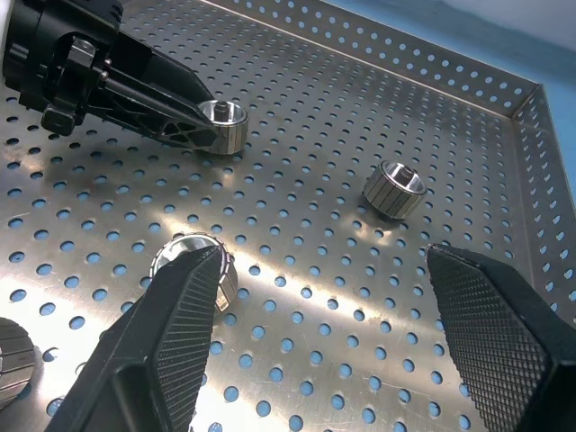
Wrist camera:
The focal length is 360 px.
Question: Which has more distance from the camera: the spot at pixel (327, 322) or the spot at pixel (517, 31)?
Answer: The spot at pixel (517, 31) sits farther back.

Question: Which is farther from the spot the photo was taken from, the spot at pixel (159, 103) or the spot at pixel (415, 56)?
Answer: The spot at pixel (415, 56) is farther.

Question: How far does the spot at pixel (428, 58) lie from the point of view of this shot?
Answer: I'd estimate 37.0 cm.

Question: Looking at this photo, is the spot at pixel (532, 169) farther from the camera than the spot at pixel (101, 161)? Write 1 for yes and 0 for no.
Answer: 1

Question: Tell me the distance between the spot at pixel (415, 56) and the spot at pixel (517, 31).
Answer: It's about 29.7 cm.

